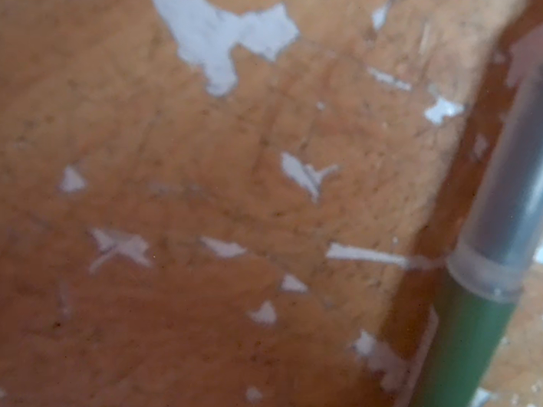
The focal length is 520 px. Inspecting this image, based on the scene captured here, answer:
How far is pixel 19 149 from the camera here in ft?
0.255

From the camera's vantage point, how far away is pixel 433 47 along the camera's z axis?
2.59 inches

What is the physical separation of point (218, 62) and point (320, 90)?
0.52 inches

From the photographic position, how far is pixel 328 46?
68 mm

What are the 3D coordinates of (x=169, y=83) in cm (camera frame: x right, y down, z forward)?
(-1.2, -1.5, 7.2)

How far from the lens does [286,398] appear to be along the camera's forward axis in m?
0.091

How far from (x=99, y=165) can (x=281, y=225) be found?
0.082ft

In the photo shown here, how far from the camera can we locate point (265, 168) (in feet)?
0.246

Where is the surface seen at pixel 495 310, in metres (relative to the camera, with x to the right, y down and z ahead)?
(0.033, 0.015, 0.071)

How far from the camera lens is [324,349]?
0.087 meters

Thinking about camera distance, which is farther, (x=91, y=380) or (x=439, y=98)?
(x=91, y=380)

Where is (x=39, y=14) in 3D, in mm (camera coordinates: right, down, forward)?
(-26, -21, 70)

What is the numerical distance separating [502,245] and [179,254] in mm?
47

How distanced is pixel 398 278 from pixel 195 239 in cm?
3.1

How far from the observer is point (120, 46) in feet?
0.232

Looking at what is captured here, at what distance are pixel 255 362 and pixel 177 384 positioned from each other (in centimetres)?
1.3

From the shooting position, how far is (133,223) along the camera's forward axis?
3.16 inches

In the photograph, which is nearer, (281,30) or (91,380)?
(281,30)

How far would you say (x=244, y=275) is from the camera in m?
0.082

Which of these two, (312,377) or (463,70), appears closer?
(463,70)
